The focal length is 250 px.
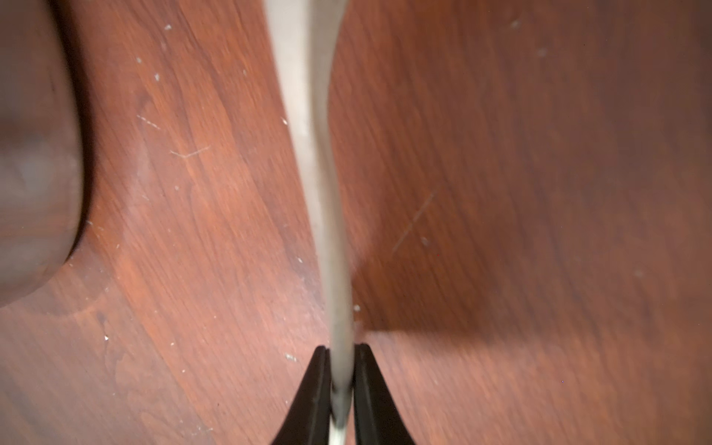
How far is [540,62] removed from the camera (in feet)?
0.210

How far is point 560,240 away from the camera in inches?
2.95

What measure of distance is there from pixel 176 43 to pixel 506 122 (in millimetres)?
109

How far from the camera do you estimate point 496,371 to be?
9.2cm

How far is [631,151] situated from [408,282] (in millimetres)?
69

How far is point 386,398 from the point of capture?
0.070 metres

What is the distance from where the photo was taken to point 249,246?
0.104 metres

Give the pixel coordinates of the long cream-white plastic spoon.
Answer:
(307,115)

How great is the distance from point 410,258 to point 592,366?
6.9 cm

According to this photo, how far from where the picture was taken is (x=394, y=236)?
86 millimetres

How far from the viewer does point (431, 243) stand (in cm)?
8.4

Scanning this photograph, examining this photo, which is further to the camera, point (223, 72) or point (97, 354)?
point (97, 354)

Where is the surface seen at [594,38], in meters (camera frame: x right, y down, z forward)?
(0.061, -0.041, 0.060)

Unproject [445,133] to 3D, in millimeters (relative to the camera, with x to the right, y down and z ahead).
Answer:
(30, -23, 74)

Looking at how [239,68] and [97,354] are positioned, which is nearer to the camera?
[239,68]

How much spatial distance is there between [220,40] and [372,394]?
0.113 m

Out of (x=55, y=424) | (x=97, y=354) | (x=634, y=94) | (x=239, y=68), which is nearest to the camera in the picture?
(x=634, y=94)

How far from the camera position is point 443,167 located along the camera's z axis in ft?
0.251
